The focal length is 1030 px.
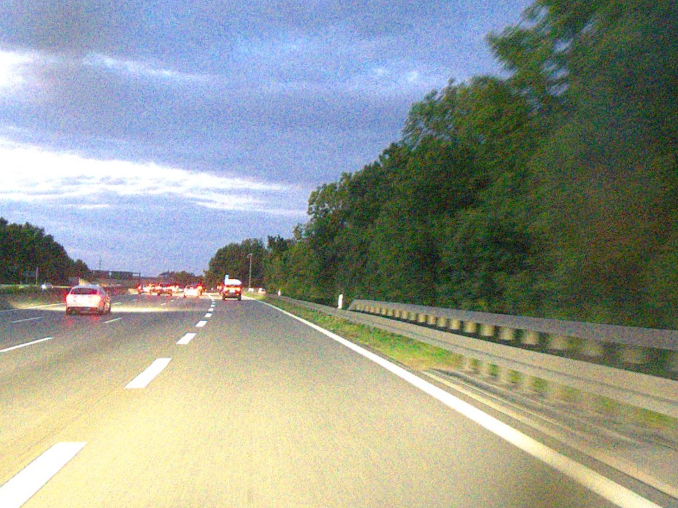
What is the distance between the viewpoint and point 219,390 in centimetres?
1530

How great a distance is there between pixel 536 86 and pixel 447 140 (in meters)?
17.8

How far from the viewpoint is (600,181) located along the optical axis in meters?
21.5

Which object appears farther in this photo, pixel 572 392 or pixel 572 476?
pixel 572 392

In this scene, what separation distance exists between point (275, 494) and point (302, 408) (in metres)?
5.47

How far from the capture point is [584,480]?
27.6ft

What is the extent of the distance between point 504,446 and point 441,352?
10.3 m

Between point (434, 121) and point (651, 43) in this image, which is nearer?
point (651, 43)

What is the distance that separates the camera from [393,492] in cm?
794

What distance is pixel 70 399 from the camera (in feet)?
45.3

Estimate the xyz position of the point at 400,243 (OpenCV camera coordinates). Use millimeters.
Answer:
(2125, -336, 36041)

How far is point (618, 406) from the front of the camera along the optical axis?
12622 mm

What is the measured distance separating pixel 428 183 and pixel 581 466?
27212 millimetres

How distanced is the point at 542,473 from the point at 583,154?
14.2 metres

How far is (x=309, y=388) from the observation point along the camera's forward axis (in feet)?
51.5

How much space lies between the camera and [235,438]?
10427 mm

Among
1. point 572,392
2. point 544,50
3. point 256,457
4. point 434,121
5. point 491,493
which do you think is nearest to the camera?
point 491,493

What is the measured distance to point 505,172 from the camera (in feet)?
118

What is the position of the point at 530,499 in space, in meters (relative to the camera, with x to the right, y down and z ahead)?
(1.40, 1.71, 7.60)

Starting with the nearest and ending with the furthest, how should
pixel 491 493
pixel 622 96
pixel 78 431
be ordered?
pixel 491 493, pixel 78 431, pixel 622 96

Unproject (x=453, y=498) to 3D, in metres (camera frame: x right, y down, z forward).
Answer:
(0.84, 1.72, 7.62)

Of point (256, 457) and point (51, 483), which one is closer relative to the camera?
point (51, 483)

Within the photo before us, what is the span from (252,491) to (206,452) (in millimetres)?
1773
